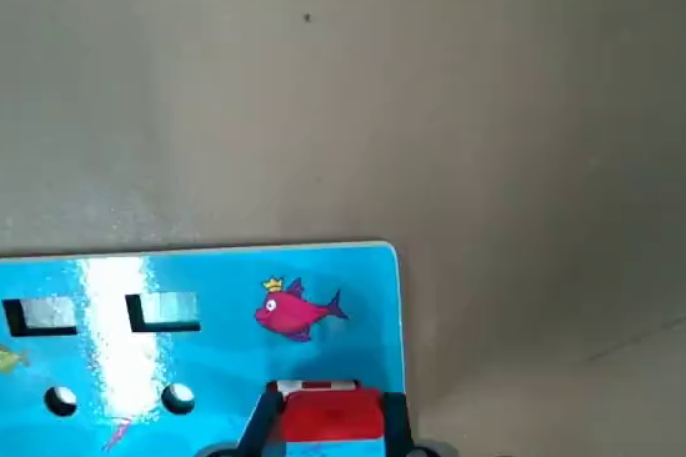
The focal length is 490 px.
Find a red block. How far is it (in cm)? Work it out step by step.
Location: (329, 416)
Edges: (330, 391), (332, 440)
Apparent span = sqrt((332 - 330)^2 + (440 - 391)^2) = 49 px
Actual span: about 1.5 cm
Depth = focal length * actual span / apparent span = 490 * 1.5 / 49 = 15.0 cm
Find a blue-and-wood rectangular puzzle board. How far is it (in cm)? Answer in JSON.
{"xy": [118, 367], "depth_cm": 17.0}
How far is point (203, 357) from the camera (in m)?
0.17
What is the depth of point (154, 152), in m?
0.15
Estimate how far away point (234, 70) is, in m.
0.15
